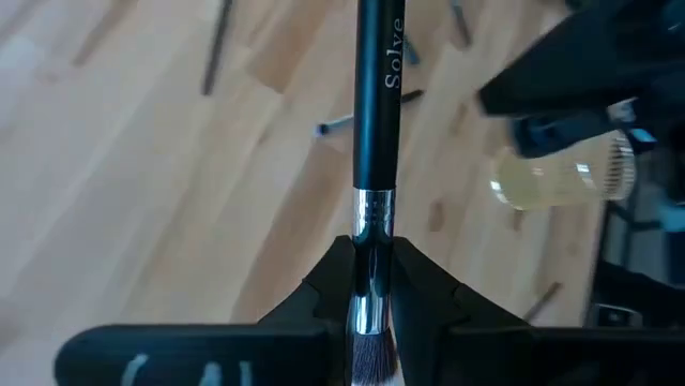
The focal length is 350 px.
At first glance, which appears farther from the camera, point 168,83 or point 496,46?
point 496,46

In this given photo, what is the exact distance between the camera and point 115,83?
0.26 meters

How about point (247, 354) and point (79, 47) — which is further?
point (79, 47)

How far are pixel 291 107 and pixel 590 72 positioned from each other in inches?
9.36

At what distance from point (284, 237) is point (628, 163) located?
31.6 cm

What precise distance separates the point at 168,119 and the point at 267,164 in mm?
84

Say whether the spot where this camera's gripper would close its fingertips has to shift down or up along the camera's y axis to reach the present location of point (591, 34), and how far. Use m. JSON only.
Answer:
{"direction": "up", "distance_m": 0.078}

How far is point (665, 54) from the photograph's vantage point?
122mm

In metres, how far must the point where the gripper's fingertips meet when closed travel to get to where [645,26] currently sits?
0.13

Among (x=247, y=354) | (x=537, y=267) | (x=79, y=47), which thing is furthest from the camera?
(x=537, y=267)

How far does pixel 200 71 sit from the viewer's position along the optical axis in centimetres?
28.6

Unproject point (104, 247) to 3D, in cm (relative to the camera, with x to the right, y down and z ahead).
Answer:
(-17.0, 3.6, 24.3)

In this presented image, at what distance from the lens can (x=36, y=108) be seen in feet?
0.78

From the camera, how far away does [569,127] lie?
18.0cm

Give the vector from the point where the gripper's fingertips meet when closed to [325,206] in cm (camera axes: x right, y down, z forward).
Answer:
(-2.7, -1.0, 20.6)

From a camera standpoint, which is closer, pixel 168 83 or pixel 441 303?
pixel 441 303

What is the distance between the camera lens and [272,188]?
0.30 m

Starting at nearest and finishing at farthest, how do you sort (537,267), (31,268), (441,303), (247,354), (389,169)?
(247,354) → (441,303) → (389,169) → (31,268) → (537,267)

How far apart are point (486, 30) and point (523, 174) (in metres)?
0.19

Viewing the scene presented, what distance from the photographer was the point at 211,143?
0.28m

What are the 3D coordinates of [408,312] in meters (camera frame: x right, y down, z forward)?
(0.014, 0.026, 0.077)

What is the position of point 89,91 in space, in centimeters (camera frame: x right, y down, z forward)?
(-18.8, -7.7, 25.2)

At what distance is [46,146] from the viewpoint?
0.778 feet

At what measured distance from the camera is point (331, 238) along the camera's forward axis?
31.3 cm

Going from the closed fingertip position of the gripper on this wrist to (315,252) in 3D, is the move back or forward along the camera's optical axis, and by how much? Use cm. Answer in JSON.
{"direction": "forward", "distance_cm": 19.6}

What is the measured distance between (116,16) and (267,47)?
117 millimetres

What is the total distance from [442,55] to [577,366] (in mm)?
415
